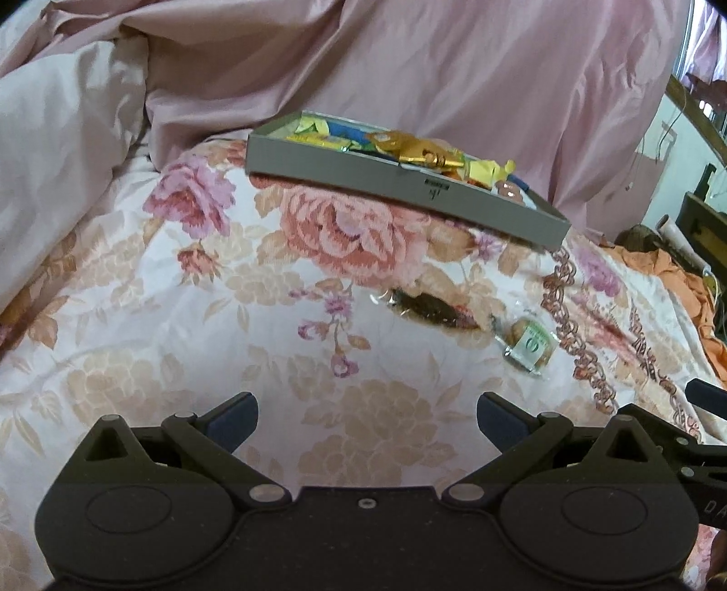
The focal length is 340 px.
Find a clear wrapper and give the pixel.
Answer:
(432, 309)

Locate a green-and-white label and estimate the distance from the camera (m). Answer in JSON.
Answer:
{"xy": [532, 346], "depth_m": 0.280}

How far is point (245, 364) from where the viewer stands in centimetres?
21.4

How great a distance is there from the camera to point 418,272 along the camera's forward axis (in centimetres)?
33.3

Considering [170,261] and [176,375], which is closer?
[176,375]

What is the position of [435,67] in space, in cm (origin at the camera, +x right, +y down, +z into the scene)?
(11.8, -41.8, 46.0)

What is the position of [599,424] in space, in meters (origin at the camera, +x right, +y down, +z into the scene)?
(0.214, 0.103, 0.248)

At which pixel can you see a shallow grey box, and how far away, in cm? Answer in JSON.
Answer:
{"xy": [364, 175], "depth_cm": 29.3}

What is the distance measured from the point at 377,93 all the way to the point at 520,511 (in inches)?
23.64

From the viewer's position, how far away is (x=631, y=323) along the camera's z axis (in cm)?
38.0

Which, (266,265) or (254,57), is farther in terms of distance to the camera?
(254,57)

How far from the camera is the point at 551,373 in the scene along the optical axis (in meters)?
0.292

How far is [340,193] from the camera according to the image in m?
0.312

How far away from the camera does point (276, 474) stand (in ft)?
0.549

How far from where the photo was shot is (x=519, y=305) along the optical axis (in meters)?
0.353

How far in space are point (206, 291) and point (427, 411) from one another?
0.192 metres

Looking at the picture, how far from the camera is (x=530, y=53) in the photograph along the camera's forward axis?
420 millimetres

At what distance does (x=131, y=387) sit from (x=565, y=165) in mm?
827

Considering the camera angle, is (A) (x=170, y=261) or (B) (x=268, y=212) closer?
(A) (x=170, y=261)

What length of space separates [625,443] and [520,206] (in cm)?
28.6
